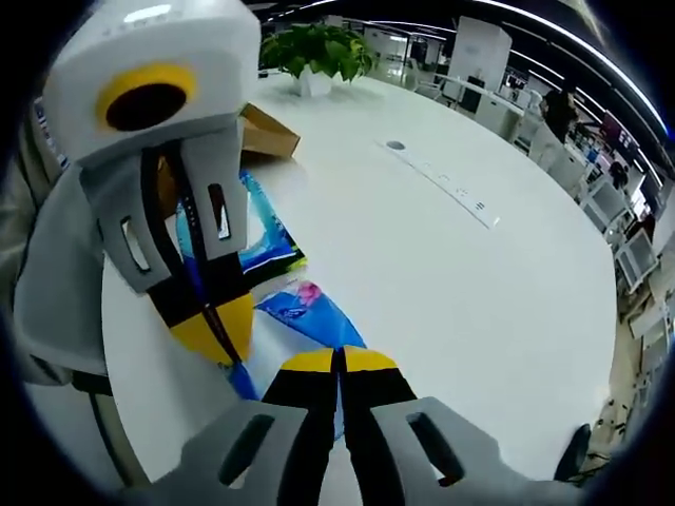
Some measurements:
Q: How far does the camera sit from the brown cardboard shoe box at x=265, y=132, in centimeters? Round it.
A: Estimated at 28 cm.
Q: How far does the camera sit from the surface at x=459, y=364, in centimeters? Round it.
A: Estimated at 17 cm.
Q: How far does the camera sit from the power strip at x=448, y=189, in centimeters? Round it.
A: Estimated at 34 cm.
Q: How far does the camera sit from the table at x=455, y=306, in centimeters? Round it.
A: Estimated at 21 cm.
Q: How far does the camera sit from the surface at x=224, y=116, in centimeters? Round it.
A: Estimated at 6 cm.
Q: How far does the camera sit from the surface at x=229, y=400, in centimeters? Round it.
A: Estimated at 15 cm.
